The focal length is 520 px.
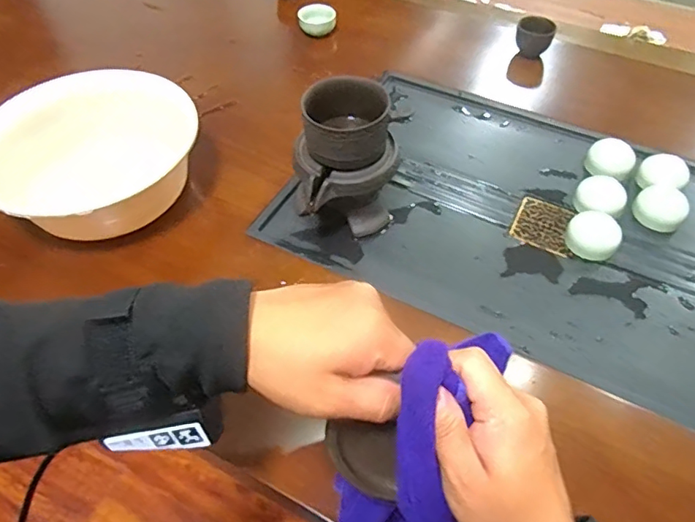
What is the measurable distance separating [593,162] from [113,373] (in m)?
0.598

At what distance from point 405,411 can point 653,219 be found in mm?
453

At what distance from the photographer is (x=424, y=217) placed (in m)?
0.607

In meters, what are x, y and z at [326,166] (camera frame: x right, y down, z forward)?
(-0.021, -0.097, 0.528)

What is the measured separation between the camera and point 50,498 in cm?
102.7

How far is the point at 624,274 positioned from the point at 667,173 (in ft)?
0.509

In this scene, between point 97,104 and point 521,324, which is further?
point 97,104

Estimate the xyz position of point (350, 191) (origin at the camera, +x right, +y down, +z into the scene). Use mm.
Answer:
(4, -71, 535)

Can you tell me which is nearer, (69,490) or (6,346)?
(6,346)

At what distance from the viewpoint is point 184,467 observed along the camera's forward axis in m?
1.085

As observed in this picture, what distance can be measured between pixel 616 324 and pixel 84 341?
48.0 cm

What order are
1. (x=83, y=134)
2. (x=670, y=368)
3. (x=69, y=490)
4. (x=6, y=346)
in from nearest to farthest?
(x=6, y=346)
(x=670, y=368)
(x=83, y=134)
(x=69, y=490)

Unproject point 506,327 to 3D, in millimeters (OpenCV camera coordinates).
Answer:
(159, 66, 522)

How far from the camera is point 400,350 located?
293mm

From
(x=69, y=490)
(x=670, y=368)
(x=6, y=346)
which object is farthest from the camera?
(x=69, y=490)

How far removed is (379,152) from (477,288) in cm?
17.7

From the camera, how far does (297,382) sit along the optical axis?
278 mm

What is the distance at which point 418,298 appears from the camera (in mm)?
543

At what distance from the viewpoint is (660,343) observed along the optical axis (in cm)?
51.3

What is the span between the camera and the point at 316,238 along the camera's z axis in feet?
1.947

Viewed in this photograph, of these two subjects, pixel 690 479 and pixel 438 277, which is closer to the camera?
pixel 690 479

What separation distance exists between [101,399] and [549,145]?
620 millimetres

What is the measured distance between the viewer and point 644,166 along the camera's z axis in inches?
24.75
